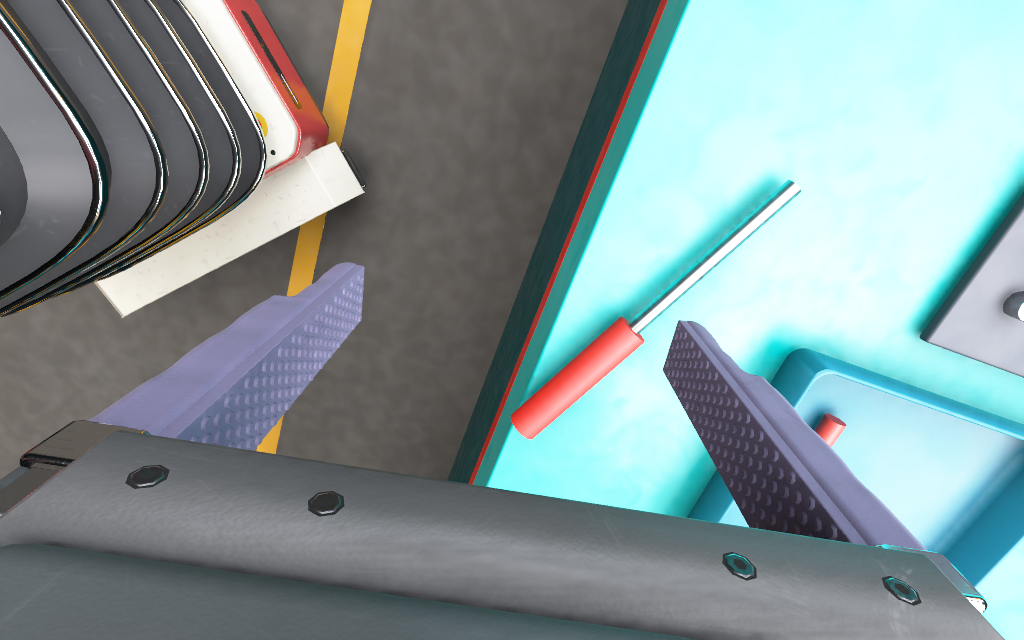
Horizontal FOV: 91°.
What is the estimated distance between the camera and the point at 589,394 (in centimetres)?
34.6

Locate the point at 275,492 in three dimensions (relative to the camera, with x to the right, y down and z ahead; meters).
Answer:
(-0.033, 0.024, 0.069)

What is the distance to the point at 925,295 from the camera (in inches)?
12.39

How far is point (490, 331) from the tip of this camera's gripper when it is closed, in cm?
99.4

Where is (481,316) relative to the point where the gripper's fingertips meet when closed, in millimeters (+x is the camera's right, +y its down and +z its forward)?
(-75, -8, 978)

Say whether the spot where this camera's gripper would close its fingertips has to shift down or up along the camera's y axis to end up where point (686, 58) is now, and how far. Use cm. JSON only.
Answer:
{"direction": "up", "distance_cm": 13.9}

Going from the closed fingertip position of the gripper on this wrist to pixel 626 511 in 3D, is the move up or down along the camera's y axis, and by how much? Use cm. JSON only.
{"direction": "down", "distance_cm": 3.0}

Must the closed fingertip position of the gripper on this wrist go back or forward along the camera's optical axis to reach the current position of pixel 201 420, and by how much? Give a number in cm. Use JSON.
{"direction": "back", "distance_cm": 10.8}

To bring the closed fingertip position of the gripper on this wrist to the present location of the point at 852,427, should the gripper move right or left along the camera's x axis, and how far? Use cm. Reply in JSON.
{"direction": "right", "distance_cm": 23.3}

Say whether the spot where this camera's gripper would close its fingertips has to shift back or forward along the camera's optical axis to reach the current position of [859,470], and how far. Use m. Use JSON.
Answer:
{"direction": "forward", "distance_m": 0.153}

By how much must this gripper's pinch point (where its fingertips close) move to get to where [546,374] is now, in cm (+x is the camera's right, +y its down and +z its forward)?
(2.1, 3.7, 13.3)

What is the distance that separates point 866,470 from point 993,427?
7.9 cm

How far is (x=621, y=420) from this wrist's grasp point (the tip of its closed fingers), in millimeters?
177

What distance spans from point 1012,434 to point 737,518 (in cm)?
17.4

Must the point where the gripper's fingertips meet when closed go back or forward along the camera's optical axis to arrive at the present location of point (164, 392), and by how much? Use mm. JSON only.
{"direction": "back", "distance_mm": 106}

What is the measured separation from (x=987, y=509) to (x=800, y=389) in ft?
0.670

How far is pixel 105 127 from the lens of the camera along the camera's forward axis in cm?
53.9

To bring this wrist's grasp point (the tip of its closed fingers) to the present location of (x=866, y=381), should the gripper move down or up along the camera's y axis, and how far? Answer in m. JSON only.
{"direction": "down", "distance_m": 0.037}

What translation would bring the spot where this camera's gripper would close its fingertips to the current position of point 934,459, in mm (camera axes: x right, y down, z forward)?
(296, 99, 148)

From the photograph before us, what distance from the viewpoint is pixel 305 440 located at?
132.8 cm
